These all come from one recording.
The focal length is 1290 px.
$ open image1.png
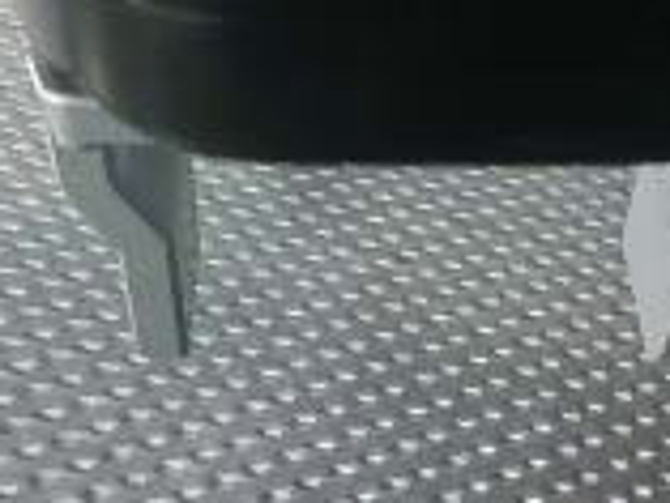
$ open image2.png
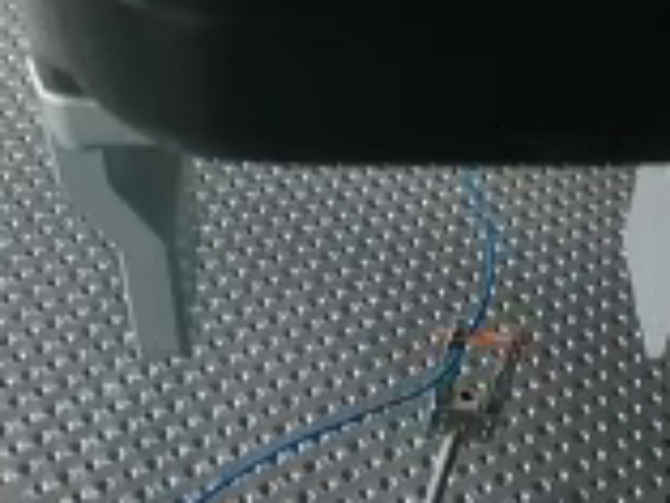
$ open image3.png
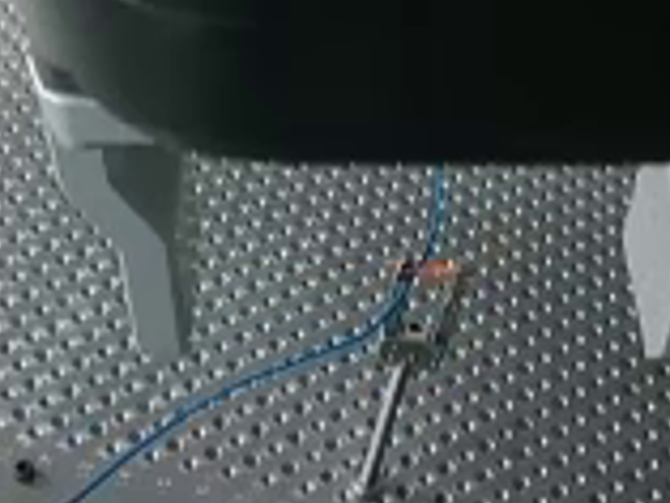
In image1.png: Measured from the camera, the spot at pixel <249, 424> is 49.1 centimeters away.
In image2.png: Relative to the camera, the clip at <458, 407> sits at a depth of 55.6 centimeters.
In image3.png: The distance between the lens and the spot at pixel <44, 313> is 70.6 centimeters.
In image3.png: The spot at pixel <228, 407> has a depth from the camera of 67.9 centimeters.
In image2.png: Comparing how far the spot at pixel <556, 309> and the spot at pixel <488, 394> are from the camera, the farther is the spot at pixel <556, 309>.
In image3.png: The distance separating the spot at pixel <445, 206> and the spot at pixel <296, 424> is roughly 20.3 centimeters.
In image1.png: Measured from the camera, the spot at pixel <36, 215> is 57.6 centimeters away.
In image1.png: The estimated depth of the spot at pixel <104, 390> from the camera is 49.6 centimeters.
